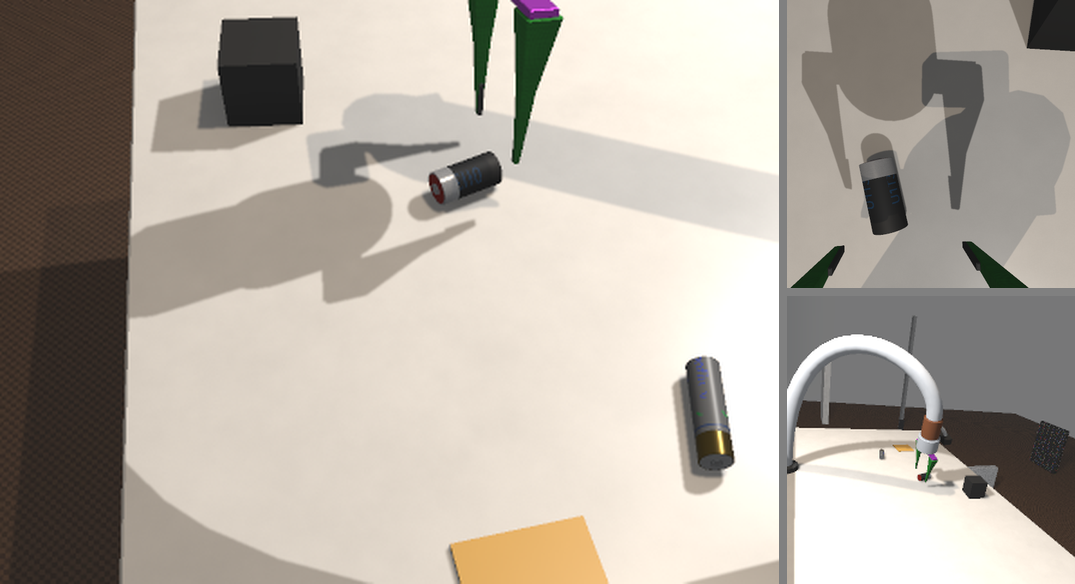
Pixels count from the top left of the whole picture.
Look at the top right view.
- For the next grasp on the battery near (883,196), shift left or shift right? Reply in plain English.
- Going by the photo, left.
